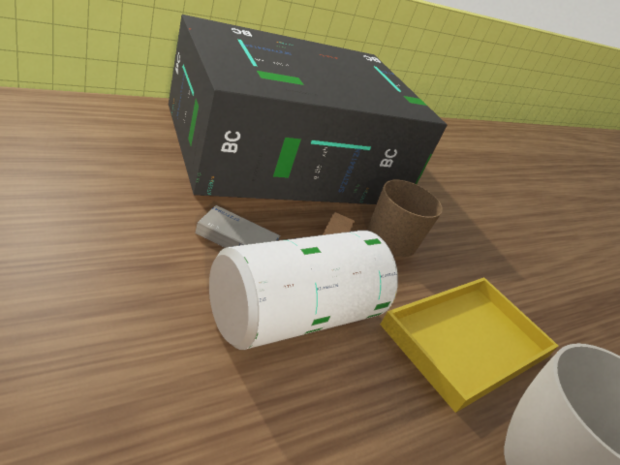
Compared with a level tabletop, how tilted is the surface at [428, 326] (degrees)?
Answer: about 0 degrees
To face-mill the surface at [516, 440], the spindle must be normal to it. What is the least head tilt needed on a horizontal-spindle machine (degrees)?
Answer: about 12 degrees
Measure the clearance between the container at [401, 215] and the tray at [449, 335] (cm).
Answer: about 6cm
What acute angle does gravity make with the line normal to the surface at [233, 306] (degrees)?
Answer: about 90 degrees
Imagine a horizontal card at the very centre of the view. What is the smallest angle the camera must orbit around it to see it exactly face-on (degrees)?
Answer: about 55 degrees
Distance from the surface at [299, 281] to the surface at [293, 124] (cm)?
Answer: about 18cm
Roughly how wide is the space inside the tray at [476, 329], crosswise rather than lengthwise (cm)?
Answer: about 8cm
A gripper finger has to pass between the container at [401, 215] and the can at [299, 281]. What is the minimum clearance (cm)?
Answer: about 7cm
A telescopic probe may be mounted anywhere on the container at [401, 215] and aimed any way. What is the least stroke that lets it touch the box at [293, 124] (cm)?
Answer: about 3cm
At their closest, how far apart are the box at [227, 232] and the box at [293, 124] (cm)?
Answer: about 3cm
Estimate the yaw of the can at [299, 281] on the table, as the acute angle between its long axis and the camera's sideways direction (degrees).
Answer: about 30 degrees
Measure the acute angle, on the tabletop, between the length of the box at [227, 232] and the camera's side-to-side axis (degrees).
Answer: about 20 degrees
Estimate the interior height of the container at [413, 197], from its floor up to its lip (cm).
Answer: about 5cm
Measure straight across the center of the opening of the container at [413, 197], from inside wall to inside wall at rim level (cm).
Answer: about 6cm
